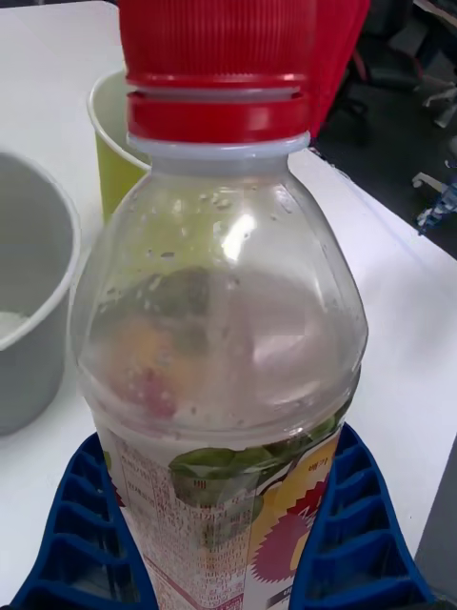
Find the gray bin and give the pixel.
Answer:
(29, 295)

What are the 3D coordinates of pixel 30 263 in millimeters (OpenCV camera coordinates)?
(-198, -44, 375)

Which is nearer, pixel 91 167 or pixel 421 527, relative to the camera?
pixel 421 527

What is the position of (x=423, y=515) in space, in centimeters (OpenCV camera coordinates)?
(25.1, 26.6, 47.5)

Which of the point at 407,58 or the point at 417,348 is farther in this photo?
the point at 407,58

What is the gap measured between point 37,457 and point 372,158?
9.989ft

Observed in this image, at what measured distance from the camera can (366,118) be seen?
313.3 cm

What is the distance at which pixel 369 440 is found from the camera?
1.672 ft

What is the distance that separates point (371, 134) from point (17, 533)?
11.128ft

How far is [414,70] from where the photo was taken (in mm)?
2257

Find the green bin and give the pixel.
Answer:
(120,143)

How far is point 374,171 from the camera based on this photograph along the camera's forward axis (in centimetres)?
273.8

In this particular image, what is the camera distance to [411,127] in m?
3.26

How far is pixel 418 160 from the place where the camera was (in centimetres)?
298.0

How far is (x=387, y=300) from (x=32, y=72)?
2.589 feet

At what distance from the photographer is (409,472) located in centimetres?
50.2

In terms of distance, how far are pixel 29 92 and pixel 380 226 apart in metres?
0.72

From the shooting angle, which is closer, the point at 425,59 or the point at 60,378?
the point at 60,378

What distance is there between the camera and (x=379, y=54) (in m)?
2.25
